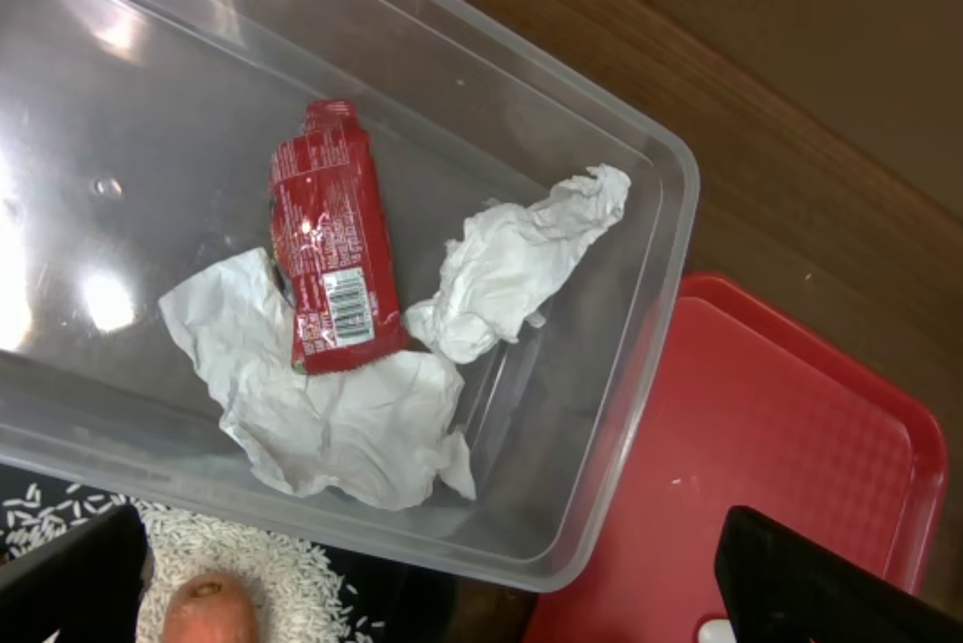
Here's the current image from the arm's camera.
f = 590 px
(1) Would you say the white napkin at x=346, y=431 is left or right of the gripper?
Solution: Left.
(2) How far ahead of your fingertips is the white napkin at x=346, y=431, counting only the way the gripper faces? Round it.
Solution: 0.14 m.
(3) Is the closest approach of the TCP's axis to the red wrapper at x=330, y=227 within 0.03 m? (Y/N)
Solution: N.
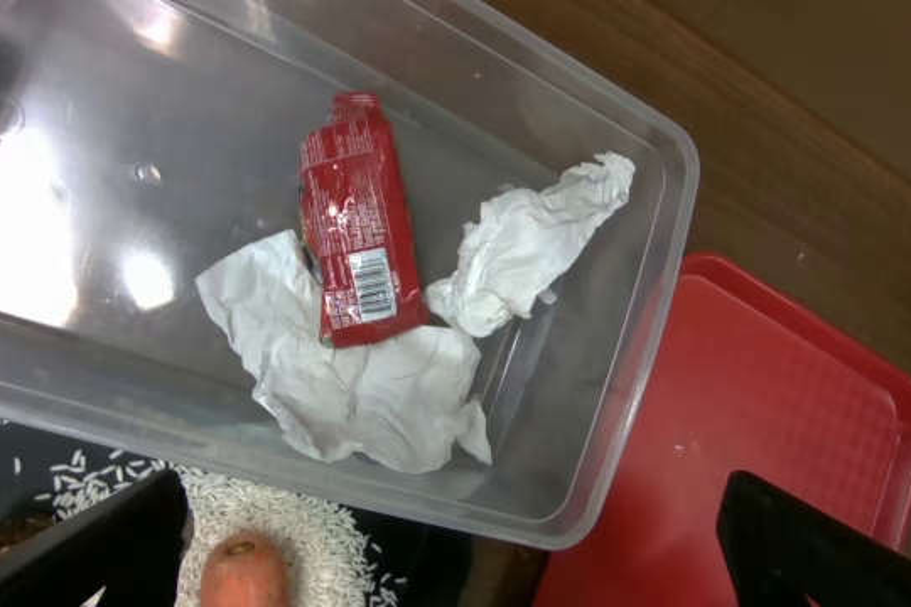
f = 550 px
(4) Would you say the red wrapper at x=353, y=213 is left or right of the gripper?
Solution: Left.
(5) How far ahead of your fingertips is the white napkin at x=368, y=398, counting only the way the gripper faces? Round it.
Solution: 0.14 m.
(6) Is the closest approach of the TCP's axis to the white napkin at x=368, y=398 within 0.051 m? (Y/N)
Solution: N.
